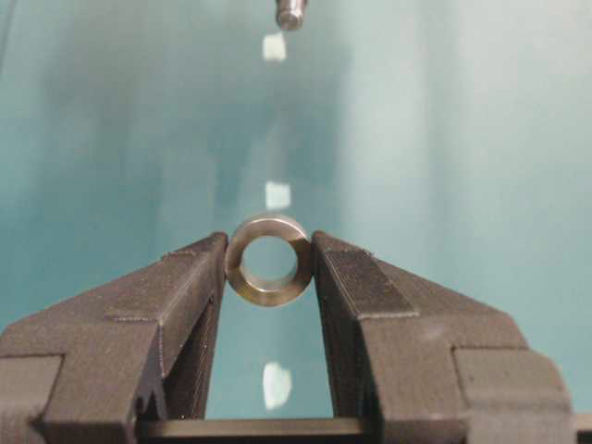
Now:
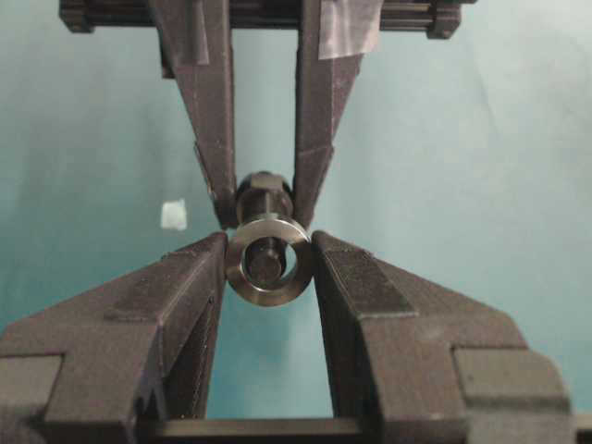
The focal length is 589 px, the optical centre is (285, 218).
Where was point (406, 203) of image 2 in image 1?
[476, 36]
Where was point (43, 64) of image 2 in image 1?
out of view
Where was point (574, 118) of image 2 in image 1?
out of view
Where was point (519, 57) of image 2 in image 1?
out of view
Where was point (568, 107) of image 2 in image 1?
out of view
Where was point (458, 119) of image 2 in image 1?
out of view
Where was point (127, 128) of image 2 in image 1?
out of view
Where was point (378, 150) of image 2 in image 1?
out of view
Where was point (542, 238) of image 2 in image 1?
out of view
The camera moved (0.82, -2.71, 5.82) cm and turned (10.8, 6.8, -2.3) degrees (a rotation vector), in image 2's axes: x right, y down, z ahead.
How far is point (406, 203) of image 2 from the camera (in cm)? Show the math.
Same point in image 1: (476, 36)
Lens distortion: small
Corrected for the turn = (476, 36) rotated by (-10.8, -6.8, 2.3) degrees = (400, 162)
Parallax in y = 162 - 203 = -41 px
Pixels from centre = 162 - 218 = -56 px
Depth = (focal length × move down - pixels from centre × move ahead) / parallax = (589 × (-2.71) - (-56) × 5.82) / (-41) = (-1596.19 - (-325.92)) / (-41) = -1270.27 / (-41) = 31.0 cm
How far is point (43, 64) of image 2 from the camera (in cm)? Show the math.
Same point in image 1: out of view, so can't triangulate
Depth by eye ≈ 31.6 cm
